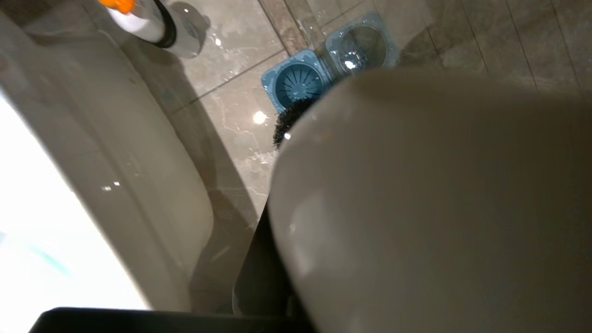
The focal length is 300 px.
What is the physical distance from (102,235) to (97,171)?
0.084m

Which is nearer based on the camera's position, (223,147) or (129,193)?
(129,193)

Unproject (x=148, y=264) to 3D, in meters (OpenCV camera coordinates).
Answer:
(-0.177, 0.119, 0.351)

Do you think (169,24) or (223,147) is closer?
(169,24)

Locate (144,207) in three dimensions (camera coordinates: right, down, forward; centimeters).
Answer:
(-22.5, 6.4, 43.8)

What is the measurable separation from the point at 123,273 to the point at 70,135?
16.4cm

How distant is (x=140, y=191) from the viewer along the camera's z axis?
1.491 ft

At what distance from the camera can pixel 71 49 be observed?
528 millimetres

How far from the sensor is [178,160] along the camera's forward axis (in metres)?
0.646

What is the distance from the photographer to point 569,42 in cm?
63.2

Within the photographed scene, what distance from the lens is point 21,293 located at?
44.7 centimetres

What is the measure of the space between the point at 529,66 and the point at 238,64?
64.1 centimetres

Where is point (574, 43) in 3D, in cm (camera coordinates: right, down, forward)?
(58.9, -25.7, 63.1)

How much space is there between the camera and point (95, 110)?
1.476 feet

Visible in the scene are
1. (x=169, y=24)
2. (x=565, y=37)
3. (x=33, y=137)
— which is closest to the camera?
(x=33, y=137)

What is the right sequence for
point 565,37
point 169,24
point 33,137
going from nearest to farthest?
point 33,137 < point 169,24 < point 565,37

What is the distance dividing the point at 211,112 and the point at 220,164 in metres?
0.119

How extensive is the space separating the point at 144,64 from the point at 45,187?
43.4 centimetres

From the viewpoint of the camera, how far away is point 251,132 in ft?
2.232

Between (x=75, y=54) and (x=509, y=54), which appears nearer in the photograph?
(x=75, y=54)

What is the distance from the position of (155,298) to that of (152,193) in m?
0.209

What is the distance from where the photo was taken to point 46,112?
30.9 centimetres

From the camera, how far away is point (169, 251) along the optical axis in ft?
1.467
